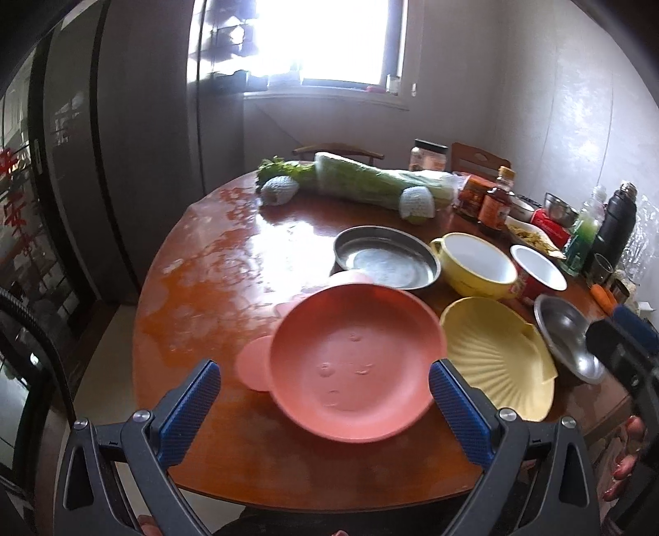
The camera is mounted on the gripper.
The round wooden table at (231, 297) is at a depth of 26 cm.
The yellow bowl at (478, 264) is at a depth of 32 cm.
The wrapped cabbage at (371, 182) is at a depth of 44 cm.
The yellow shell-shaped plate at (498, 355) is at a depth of 21 cm.
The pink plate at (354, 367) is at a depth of 20 cm.
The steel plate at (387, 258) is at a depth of 34 cm.
